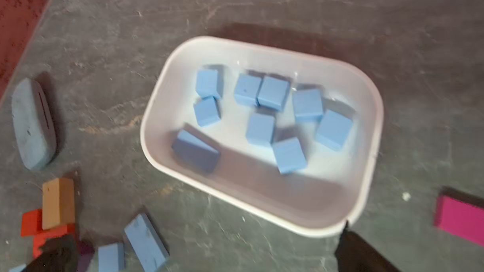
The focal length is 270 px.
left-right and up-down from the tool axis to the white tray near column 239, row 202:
Right 34 millimetres and down 113 millimetres
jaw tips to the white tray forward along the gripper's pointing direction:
130 millimetres
